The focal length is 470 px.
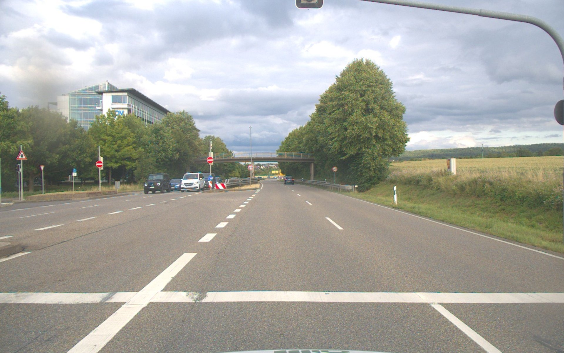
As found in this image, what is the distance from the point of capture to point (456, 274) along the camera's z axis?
760 centimetres

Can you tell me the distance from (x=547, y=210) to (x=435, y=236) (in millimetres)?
8069

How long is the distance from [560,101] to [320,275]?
8.10 meters

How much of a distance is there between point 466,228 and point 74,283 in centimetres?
1136

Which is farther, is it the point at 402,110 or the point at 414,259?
the point at 402,110

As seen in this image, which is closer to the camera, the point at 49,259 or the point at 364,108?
the point at 49,259

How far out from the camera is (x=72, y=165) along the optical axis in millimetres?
58051

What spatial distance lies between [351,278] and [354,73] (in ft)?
149

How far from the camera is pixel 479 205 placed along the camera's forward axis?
75.4 ft

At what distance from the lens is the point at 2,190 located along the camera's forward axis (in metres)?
60.8

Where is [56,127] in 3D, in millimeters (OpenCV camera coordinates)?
(-29047, -5563, 59816)

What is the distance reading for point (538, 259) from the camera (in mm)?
8918

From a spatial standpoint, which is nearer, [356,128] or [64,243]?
[64,243]

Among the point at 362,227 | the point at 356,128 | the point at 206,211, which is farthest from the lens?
the point at 356,128

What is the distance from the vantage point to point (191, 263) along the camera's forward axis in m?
8.38

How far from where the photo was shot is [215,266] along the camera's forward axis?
26.2ft

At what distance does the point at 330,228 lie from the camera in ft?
45.7

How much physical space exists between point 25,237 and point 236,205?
1341cm

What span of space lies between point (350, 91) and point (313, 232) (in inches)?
1495

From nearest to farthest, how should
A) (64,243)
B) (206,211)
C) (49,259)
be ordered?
(49,259), (64,243), (206,211)

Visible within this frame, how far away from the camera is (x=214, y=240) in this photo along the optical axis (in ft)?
37.0

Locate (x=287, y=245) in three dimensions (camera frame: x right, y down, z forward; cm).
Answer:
(1, 150, 1047)

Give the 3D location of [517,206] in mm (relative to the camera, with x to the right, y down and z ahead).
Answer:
(9745, 1309, 19993)
